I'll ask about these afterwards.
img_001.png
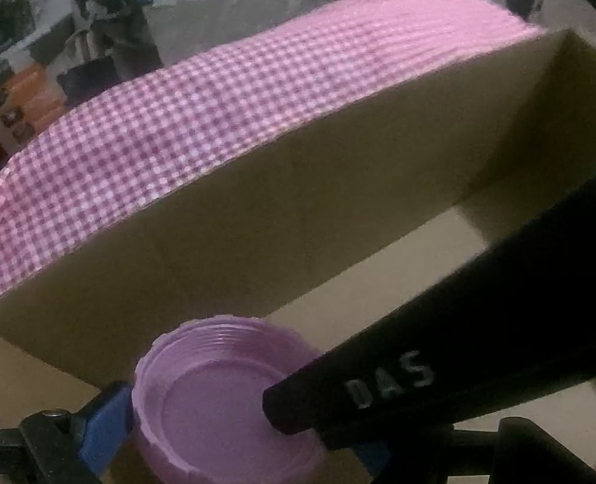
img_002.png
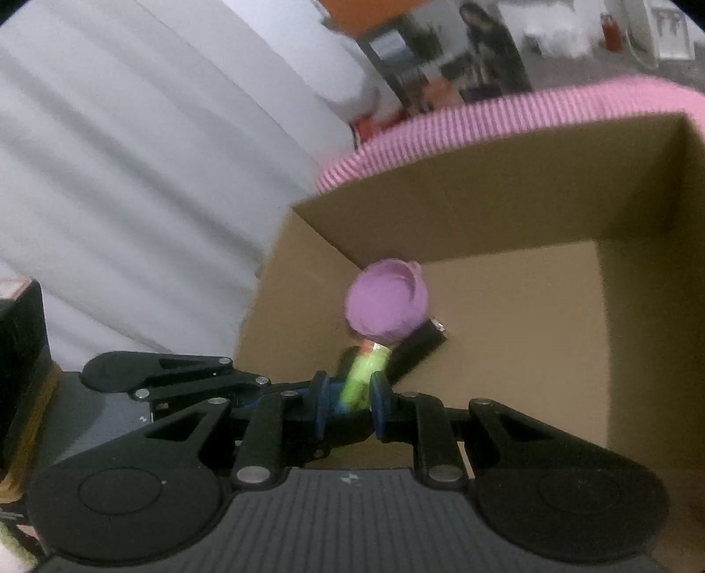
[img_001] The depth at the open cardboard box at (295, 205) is 0.18 meters.
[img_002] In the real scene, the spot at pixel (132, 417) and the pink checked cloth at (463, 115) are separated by 0.40 meters, point to point.
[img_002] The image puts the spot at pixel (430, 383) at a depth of 0.24 meters.
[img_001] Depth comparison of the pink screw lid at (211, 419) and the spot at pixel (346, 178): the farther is the spot at pixel (346, 178).
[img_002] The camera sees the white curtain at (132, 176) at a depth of 0.86 meters.
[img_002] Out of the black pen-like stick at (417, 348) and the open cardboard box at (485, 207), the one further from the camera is the black pen-like stick.
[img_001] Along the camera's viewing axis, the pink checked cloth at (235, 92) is 0.30 meters out.
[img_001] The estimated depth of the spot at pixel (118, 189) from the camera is 0.27 meters.
